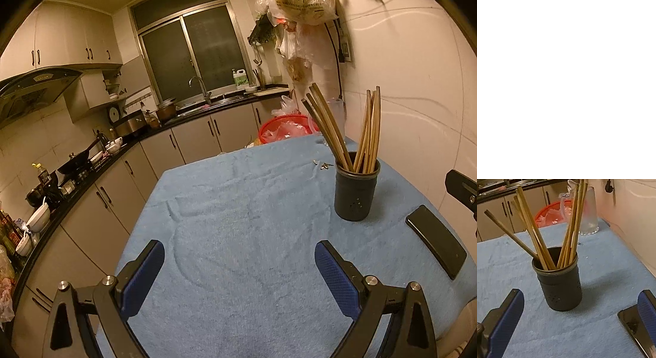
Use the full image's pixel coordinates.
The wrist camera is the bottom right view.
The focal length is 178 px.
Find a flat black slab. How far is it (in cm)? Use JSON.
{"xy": [646, 342], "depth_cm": 22.5}
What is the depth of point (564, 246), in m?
0.325
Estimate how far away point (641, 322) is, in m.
0.260
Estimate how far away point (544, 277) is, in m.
0.284
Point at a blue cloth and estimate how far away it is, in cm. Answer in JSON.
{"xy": [490, 270], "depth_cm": 47.5}
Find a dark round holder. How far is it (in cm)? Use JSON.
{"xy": [560, 285], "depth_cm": 29.0}
